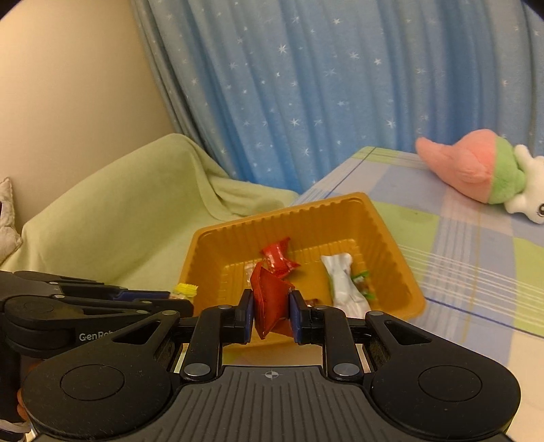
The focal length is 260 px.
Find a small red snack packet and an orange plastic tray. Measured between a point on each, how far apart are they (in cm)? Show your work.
Small red snack packet: at (280, 266), depth ≈ 34.7 cm
Orange plastic tray: at (333, 226), depth ≈ 37.5 cm
Difference in the image plane ≈ 9.8 cm
Depth difference = 37.5 − 34.7 = 2.8 cm
Straight-line distance = √(difference in the image plane² + depth difference²) = √(9.8² + 2.8²) = 10.2 cm
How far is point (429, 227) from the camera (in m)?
0.36
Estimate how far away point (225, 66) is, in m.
0.85
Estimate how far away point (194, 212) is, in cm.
122.0
